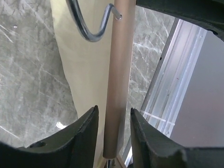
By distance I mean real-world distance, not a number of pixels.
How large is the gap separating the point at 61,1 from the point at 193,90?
33.4cm

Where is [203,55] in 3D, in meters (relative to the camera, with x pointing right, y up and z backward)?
(0.224, 0.069, -0.435)

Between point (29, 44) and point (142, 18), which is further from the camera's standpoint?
point (142, 18)

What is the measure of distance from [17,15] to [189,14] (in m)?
0.245

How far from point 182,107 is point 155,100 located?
81 mm

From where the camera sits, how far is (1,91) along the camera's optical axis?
0.269 metres

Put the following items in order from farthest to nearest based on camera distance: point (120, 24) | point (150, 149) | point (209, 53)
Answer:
point (209, 53), point (120, 24), point (150, 149)

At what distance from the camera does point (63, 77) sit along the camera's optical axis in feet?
0.995

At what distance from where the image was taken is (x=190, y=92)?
0.419 m

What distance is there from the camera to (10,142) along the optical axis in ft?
0.903

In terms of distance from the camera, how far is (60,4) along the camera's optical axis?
293 mm

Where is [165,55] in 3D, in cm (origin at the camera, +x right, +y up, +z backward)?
(11.5, 6.1, -38.8)

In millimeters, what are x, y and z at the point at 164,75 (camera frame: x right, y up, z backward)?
(112, 19, -388)

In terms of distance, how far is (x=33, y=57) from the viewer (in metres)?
0.284

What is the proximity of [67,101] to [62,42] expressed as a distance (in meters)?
0.097

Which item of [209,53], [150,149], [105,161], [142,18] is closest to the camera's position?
[150,149]

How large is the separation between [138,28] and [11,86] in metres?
0.243

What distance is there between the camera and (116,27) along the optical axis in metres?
0.123

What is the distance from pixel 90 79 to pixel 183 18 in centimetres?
19.8

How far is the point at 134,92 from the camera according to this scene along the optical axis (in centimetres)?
35.9

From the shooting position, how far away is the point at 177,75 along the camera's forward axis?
0.402m

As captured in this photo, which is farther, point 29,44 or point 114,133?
point 29,44

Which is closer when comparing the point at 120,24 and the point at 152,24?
the point at 120,24
